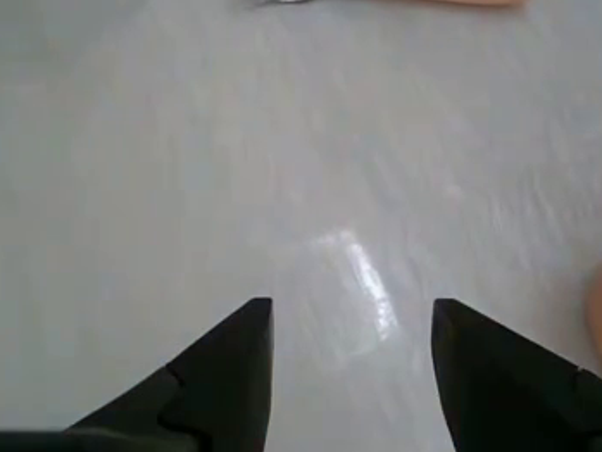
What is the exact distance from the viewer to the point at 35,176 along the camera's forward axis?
0.332 meters

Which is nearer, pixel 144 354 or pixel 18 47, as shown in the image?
pixel 144 354

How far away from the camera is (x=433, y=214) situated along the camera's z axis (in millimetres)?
332

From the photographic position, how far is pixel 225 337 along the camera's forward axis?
0.084 meters

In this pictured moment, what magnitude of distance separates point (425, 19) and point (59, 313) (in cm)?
29.4

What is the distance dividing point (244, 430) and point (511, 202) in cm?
28.9

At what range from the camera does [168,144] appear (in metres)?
0.341

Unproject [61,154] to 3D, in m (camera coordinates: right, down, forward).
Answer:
(-0.146, -0.044, 0.337)

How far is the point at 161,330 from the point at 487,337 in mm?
251

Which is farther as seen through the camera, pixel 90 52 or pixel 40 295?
pixel 90 52

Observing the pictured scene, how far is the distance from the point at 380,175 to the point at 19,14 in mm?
261

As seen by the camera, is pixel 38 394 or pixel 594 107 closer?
pixel 38 394

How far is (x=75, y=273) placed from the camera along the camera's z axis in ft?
1.036

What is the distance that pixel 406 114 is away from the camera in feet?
1.151

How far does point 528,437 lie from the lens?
71mm

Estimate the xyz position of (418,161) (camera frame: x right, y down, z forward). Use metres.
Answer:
(0.072, -0.040, 0.342)

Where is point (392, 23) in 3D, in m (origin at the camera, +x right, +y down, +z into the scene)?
(0.061, -0.135, 0.370)

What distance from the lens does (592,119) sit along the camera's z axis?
35.4 cm

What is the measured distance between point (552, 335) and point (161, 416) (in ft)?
0.991

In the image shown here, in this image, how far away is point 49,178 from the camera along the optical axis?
0.332 m
